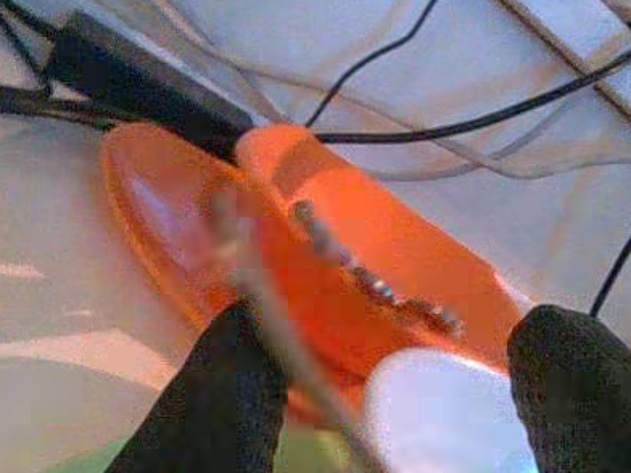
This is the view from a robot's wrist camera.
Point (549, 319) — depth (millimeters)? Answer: 95 mm.
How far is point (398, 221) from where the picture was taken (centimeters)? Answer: 41 cm.
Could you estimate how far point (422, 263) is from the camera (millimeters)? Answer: 407 mm.
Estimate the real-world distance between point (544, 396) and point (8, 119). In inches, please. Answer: 12 in.
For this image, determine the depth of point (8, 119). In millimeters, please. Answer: 326 mm.
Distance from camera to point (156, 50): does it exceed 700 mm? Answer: Nope.
